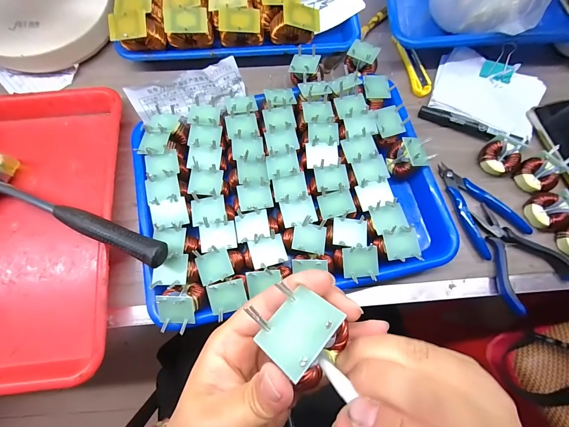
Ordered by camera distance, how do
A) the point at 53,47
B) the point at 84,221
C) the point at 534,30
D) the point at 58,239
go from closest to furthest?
the point at 84,221
the point at 58,239
the point at 53,47
the point at 534,30

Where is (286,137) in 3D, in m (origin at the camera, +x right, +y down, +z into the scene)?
(0.003, -0.087, 0.321)

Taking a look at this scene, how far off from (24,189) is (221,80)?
0.28 metres

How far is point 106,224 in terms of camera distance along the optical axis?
0.27 meters

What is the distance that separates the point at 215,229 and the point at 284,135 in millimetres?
131

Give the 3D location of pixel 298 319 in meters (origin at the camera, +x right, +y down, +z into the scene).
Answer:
(0.007, 0.050, 0.134)

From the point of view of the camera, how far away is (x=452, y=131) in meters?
0.37

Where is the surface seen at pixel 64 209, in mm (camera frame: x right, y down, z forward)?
(-223, -4, 286)

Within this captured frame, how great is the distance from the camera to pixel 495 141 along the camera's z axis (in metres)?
0.34

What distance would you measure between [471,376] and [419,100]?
1.189ft

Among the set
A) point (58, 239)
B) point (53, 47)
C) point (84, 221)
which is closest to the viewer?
point (84, 221)

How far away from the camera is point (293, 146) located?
318 millimetres

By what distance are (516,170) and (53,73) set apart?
0.62 meters

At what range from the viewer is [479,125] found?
13.99 inches

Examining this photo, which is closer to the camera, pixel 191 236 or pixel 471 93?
pixel 191 236

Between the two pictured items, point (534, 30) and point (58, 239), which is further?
point (534, 30)

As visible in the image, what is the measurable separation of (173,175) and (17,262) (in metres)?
0.20

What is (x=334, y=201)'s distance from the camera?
0.30 metres

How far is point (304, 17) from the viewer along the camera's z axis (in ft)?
1.14

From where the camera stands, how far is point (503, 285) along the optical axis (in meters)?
0.30

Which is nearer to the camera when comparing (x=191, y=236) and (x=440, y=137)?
(x=191, y=236)

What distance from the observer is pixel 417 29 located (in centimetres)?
38.6

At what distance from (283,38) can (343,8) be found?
4.14 inches
